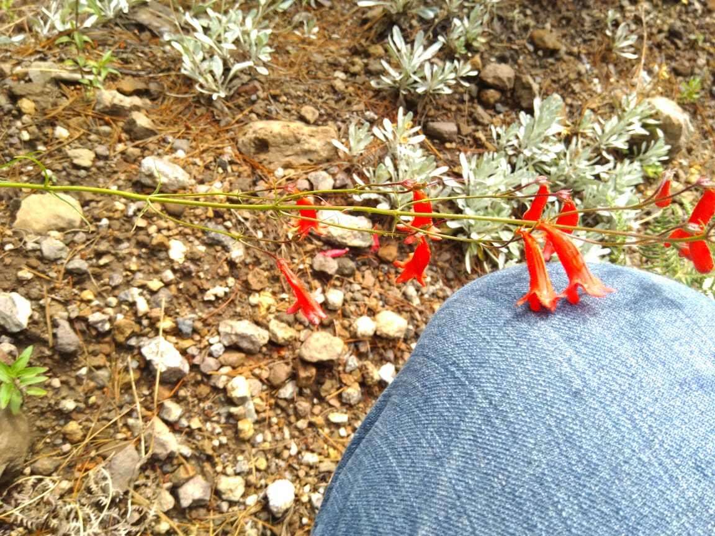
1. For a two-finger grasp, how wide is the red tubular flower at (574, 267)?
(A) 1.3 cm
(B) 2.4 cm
A
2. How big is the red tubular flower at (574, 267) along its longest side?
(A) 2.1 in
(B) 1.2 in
B
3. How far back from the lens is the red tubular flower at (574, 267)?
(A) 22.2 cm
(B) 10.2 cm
A
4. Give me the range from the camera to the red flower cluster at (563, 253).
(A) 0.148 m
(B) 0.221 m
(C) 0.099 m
B
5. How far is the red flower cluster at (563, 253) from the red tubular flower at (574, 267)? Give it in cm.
0.6 cm
